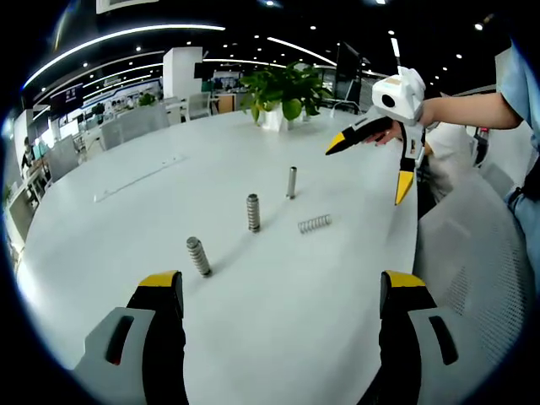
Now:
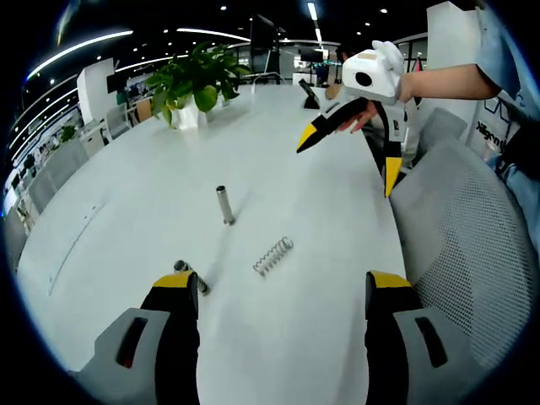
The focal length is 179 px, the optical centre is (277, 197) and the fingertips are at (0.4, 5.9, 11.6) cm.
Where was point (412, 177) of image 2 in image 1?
[440, 206]
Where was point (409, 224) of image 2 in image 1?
[432, 245]
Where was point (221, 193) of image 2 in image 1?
[293, 171]
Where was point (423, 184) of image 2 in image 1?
[447, 212]
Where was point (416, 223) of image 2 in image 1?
[438, 245]
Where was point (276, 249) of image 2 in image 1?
[318, 220]
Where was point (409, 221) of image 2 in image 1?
[432, 242]
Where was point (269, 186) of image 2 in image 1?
[327, 183]
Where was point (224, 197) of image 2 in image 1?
[293, 175]
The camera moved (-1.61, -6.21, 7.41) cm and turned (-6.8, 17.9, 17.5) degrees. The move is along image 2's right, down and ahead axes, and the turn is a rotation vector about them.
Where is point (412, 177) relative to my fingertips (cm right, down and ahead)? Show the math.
Same point in image 1: (440, 206)
Lens distortion: too large to triangulate
Depth ≈ 23.5 cm
Right of the camera ≈ 22.4 cm
Down from the camera ≈ -3.3 cm
Offset = (right, down, depth) - fingertips = (22.4, -3.3, 23.5) - (0.4, 5.9, 11.6) = (22.0, -9.2, 11.9) cm
If I closed now, would that point be between the fingertips? no
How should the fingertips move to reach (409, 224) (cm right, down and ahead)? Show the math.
Same point in image 1: (432, 245)
Lens distortion: too large to triangulate
Depth ≈ 21.3 cm
Right of the camera ≈ 19.8 cm
Down from the camera ≈ 4.2 cm
Offset = (right, down, depth) - fingertips = (19.8, 4.2, 21.3) - (0.4, 5.9, 11.6) = (19.4, -1.7, 9.7) cm
If I closed now, would that point be between the fingertips? no
